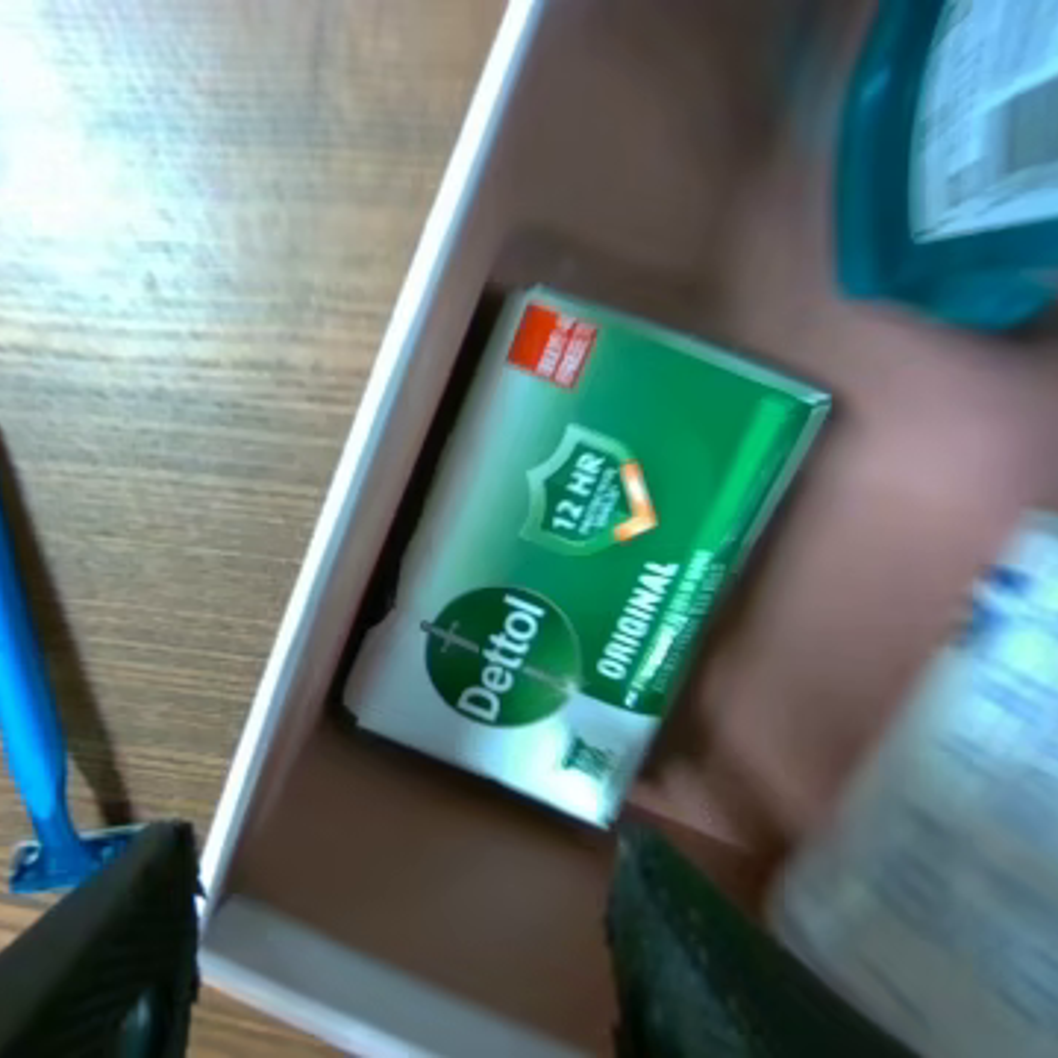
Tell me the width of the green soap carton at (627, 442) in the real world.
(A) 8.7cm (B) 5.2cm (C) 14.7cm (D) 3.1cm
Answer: (B)
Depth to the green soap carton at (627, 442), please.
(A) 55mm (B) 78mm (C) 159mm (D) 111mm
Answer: (C)
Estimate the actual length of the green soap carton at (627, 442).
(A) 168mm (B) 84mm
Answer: (B)
